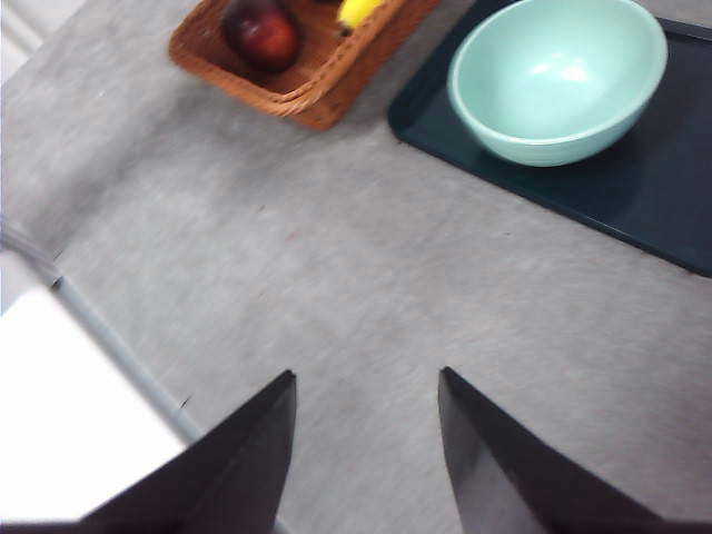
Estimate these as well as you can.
Operator: Which side of the frame, right or left, is free of the teal bowl at 552,78?
Options: left | right
Robot: left
Operator: To spot the teal bowl at 552,78 near the beginning of an edge-to-edge sweep of the photo, should the sweep begin at the right or left edge?
Options: right | left
Robot: right
